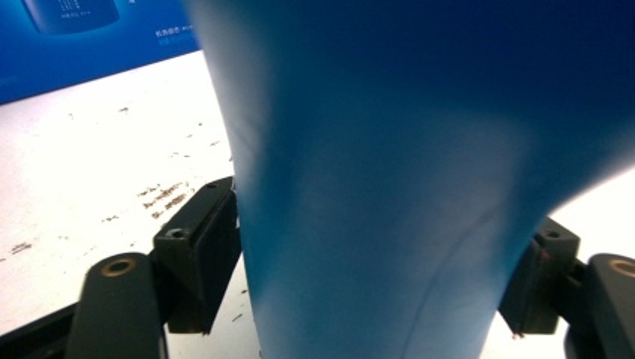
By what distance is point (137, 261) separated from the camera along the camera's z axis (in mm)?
67

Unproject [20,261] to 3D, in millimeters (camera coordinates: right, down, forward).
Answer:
(-151, 41, 164)

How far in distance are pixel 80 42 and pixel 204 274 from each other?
0.329 m

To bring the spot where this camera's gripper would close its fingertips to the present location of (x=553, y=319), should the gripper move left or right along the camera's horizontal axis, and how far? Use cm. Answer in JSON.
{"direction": "right", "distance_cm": 4.7}

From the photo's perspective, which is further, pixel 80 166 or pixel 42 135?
pixel 42 135

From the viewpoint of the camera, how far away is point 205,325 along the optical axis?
0.247 ft

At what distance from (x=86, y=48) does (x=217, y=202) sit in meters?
0.313

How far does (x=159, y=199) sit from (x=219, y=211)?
5.22 inches

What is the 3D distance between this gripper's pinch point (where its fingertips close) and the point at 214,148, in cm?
15.1

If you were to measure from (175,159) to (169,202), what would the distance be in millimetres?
43

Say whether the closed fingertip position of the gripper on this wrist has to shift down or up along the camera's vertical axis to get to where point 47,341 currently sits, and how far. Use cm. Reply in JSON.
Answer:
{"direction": "down", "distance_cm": 2.1}

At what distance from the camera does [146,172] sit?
0.708ft

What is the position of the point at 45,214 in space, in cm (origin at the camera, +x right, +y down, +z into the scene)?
(-15.8, 2.0, 18.8)

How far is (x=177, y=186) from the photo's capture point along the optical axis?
0.675 feet

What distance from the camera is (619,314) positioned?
0.053 m

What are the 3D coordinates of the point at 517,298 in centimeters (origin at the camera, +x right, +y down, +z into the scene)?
(4.9, 2.9, 7.8)

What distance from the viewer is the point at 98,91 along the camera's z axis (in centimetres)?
30.0

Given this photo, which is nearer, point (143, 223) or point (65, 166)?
point (143, 223)

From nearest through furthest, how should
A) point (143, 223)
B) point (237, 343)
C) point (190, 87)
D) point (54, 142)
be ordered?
point (237, 343) → point (143, 223) → point (54, 142) → point (190, 87)

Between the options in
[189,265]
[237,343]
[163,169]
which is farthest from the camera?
[163,169]

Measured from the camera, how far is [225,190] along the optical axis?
0.093 meters

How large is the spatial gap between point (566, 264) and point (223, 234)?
8.2cm

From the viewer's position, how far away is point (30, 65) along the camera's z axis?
28.0 cm

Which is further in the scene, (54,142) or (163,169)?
(54,142)

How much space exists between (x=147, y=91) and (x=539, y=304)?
12.89 inches

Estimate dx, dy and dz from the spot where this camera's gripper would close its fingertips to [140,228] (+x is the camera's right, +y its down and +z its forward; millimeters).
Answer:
(-107, 19, 68)

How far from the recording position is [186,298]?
7.3 cm
